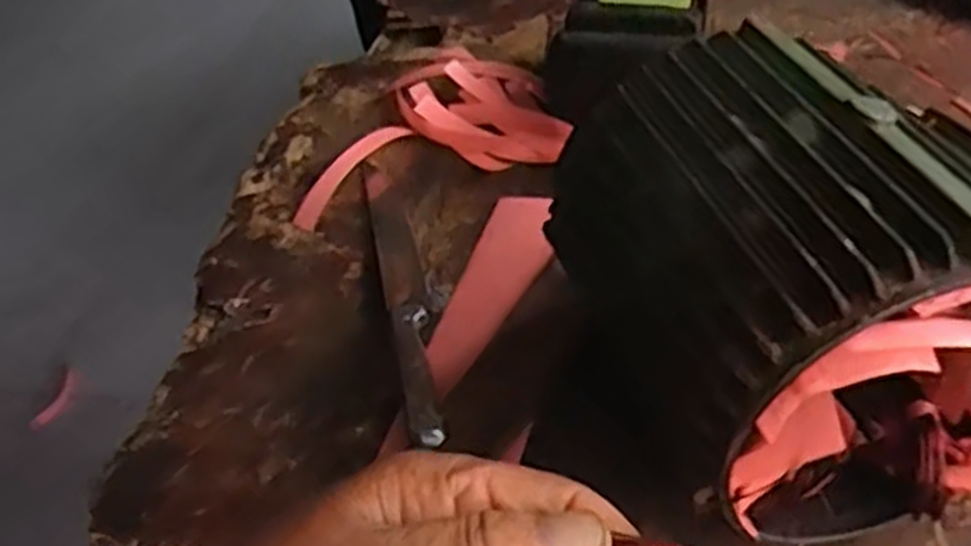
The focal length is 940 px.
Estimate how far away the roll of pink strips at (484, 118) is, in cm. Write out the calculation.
Endpoints: (400, 78), (558, 158)
Actual size ≈ 14.7 cm
Apparent size = √((558 − 400)² + (158 − 78)²) = 177 px
Depth = focal length × actual size / apparent size = 940 × 14.7 / 177 = 78.1 cm
